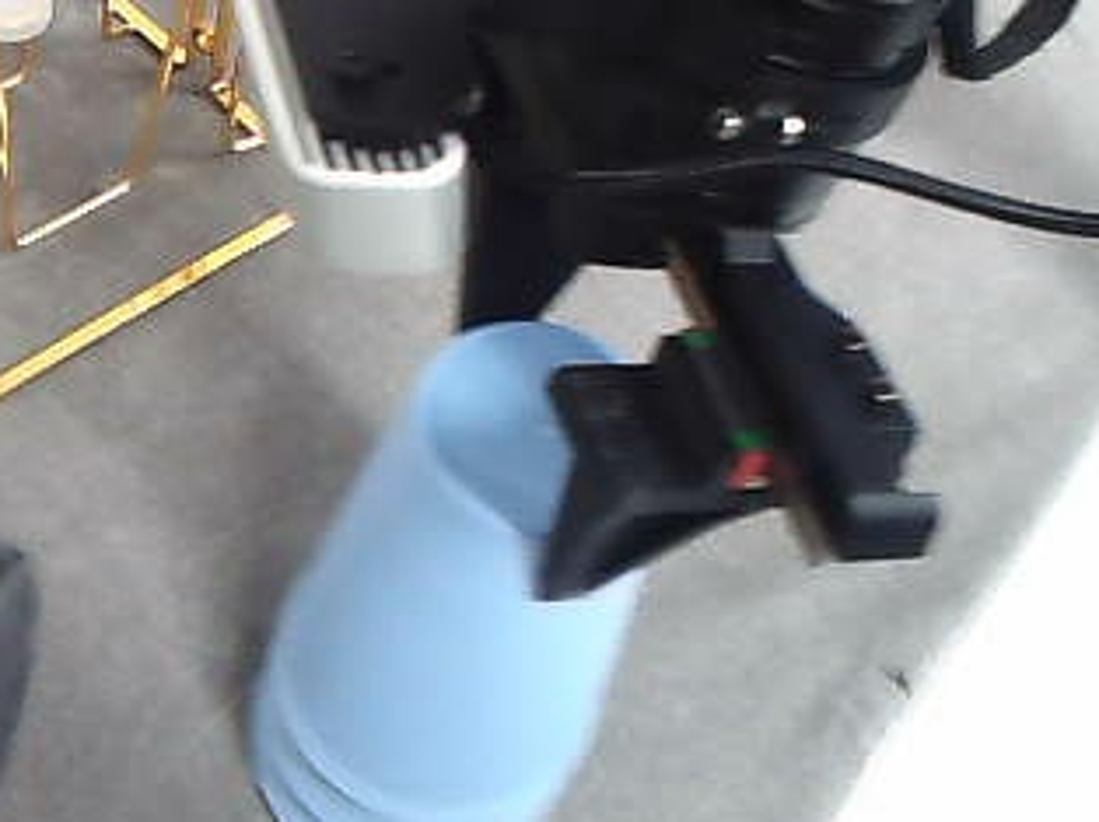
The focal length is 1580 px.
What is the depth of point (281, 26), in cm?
23.7
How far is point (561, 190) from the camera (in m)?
0.26
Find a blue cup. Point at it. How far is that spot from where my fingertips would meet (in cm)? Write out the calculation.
Where the fingertips would meet: pixel (644, 579), depth ≈ 12.3 cm
Blue cup: pixel (421, 718), depth ≈ 35.2 cm
Ahead = object depth - fingertip depth = 35.2 - 12.3 = 22.9 cm
Right of the fingertips ≈ -4.8 cm
Down from the fingertips ≈ 8.6 cm
Distance = √(ahead² + right² + down²) = √(22.9² + (-4.8)² + 8.6²) = 24.9 cm
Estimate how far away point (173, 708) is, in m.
0.42
